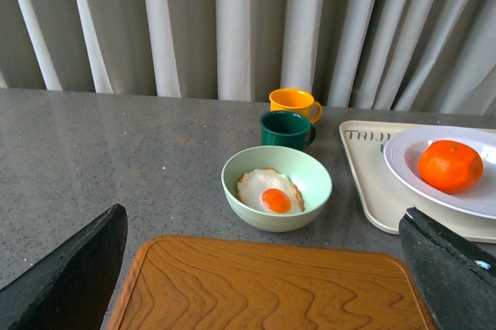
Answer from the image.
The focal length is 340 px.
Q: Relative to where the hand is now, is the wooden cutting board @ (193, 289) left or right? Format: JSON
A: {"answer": "left"}
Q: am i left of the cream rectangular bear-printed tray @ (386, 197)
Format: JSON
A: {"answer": true}
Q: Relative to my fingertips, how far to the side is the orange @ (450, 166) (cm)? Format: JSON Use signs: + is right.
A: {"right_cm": 27.0}
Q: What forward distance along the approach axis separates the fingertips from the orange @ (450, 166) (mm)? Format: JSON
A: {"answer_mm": 276}
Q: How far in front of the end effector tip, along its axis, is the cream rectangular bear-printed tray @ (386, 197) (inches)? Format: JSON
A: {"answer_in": 10.9}
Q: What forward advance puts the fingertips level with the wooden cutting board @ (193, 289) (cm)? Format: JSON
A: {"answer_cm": 13.1}
